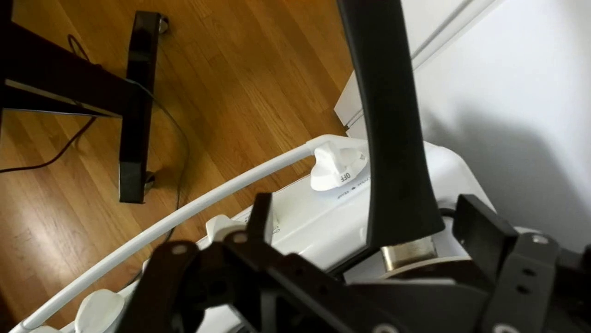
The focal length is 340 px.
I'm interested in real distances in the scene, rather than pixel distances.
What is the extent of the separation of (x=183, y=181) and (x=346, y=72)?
713mm

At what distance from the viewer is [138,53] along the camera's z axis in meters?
1.082

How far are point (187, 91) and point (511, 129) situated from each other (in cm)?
111.4

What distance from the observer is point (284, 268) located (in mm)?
91

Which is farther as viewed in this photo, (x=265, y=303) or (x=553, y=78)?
(x=553, y=78)

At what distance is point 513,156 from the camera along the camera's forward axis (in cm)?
35.5

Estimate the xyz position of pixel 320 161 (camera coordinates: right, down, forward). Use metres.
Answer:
(0.022, -0.006, 0.328)

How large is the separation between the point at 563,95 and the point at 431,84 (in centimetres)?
18.9

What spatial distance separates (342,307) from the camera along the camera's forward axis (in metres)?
0.076

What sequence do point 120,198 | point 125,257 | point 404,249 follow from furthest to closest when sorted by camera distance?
point 120,198, point 125,257, point 404,249

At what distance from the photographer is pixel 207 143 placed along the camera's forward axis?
122.9cm

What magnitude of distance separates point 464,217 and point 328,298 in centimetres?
9.7

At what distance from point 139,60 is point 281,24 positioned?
51.4 cm

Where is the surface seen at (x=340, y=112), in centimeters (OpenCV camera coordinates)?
(14.1, -18.8, 114.4)

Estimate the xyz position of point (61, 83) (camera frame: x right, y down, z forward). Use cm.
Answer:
(-49.8, -17.6, 71.2)

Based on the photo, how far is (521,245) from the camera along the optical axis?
0.111 metres

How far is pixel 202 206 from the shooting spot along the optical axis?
43.6cm

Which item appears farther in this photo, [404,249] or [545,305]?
[404,249]

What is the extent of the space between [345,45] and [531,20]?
1.065 m

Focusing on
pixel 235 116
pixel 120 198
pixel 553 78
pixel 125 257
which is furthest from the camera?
pixel 235 116

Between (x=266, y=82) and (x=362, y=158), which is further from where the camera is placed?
(x=266, y=82)

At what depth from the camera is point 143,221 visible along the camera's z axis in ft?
3.965

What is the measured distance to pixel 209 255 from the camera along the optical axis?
0.372ft
